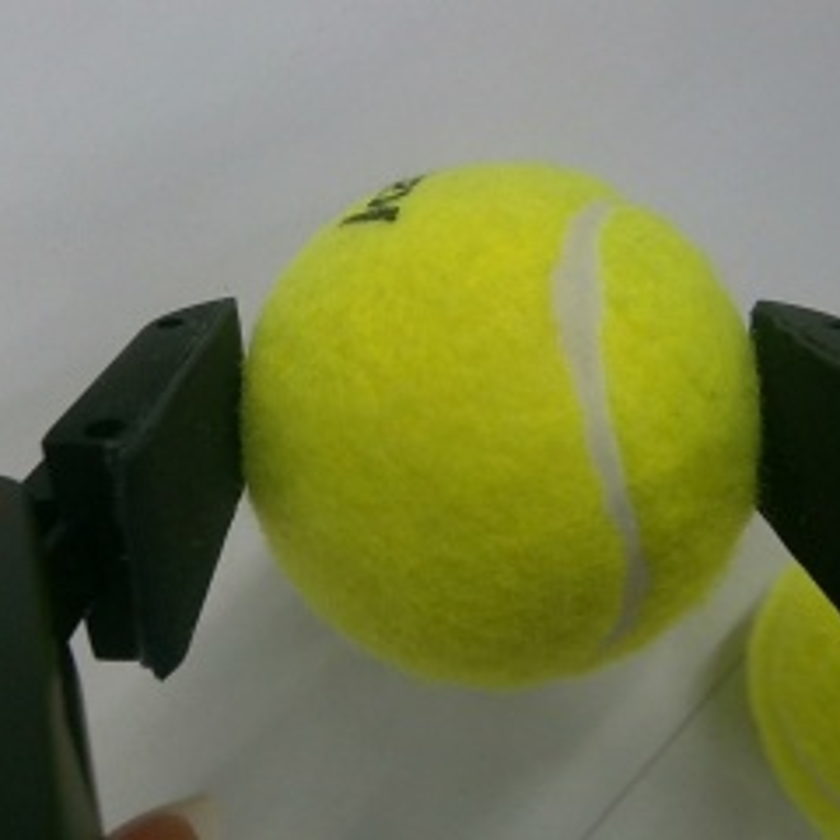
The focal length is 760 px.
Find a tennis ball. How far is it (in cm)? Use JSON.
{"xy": [502, 393], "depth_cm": 6.5}
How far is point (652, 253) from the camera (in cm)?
7.3
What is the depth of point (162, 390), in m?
0.078
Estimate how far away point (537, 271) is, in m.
0.067
